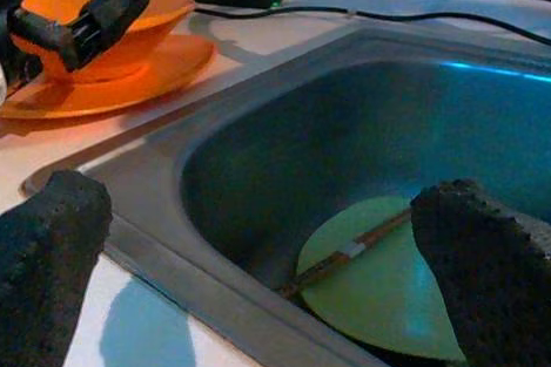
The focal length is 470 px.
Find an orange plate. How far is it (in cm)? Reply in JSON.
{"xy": [179, 58], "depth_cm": 43.5}
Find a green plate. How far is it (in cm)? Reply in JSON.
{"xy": [382, 298], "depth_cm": 39.0}
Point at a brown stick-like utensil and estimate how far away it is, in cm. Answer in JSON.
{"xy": [367, 239], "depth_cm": 44.5}
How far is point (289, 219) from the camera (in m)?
0.441
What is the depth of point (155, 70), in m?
0.420
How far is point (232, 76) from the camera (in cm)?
42.8
